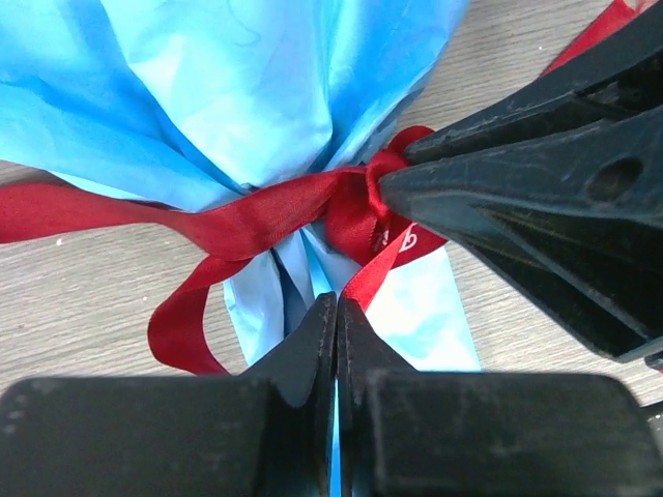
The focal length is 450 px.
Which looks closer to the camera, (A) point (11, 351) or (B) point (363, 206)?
(B) point (363, 206)

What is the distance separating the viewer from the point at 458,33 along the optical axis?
0.199 metres

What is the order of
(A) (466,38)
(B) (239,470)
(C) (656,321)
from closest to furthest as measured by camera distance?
(B) (239,470), (C) (656,321), (A) (466,38)

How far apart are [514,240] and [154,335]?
0.120m

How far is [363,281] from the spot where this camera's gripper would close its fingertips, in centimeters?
1.3

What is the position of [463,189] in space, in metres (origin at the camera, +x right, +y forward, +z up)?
(0.031, 0.103, 0.014)

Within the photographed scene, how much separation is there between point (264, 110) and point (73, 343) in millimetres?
170

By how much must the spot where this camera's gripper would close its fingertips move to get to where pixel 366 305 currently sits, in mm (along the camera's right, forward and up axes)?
(12, 14, -2)

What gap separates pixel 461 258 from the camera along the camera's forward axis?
0.241 m

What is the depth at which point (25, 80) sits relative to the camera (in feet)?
0.426

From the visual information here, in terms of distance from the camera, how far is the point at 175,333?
0.162 metres

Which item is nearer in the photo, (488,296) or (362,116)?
(362,116)

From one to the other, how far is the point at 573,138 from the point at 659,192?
0.025 meters

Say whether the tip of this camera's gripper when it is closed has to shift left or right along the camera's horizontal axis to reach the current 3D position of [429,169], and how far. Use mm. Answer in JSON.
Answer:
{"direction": "right", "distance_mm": 25}

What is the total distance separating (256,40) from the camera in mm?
111

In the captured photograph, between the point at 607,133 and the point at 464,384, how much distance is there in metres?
0.063

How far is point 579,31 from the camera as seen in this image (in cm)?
20.7

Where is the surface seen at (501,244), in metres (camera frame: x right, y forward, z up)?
(0.046, 0.119, 0.001)

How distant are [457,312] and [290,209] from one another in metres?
0.096

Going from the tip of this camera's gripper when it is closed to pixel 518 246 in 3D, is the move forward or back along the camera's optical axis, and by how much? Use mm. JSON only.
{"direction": "back", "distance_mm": 34}

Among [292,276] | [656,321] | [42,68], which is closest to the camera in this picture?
[656,321]

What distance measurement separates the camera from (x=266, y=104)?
12.7 cm

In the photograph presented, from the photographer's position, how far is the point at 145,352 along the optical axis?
23.3 centimetres

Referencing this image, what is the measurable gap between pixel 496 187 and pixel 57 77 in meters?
0.130

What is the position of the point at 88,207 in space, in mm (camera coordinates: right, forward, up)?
(-105, 196, 18)

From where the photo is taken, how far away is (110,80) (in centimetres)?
14.1

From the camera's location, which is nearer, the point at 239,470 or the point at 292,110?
the point at 239,470
